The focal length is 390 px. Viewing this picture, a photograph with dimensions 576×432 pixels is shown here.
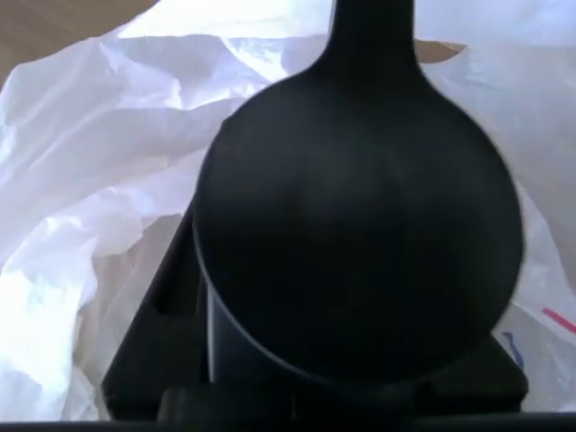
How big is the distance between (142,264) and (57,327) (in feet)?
0.14

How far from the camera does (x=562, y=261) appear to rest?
8.28 inches

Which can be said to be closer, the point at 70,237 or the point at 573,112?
the point at 70,237

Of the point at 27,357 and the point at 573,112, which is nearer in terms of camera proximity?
the point at 27,357

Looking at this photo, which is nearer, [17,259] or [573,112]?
[17,259]

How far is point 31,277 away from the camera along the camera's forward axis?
0.447 feet

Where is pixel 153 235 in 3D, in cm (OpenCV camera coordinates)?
(-6.1, 0.9, 17.2)

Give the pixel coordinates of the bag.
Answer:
[47, 264]

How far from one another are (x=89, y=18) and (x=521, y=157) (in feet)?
1.06

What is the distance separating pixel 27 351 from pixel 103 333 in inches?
1.17

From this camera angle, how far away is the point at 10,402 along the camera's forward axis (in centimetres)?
15.4

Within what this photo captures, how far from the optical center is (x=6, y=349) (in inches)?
5.65

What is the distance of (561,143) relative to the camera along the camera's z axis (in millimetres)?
226

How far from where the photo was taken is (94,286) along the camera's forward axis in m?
0.14

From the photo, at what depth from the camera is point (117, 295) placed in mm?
164

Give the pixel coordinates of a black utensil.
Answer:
(359, 240)

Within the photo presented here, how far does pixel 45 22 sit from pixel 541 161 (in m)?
0.37

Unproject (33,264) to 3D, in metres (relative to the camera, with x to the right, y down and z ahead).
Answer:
(-0.095, 0.018, 0.138)

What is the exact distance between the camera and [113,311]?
165mm
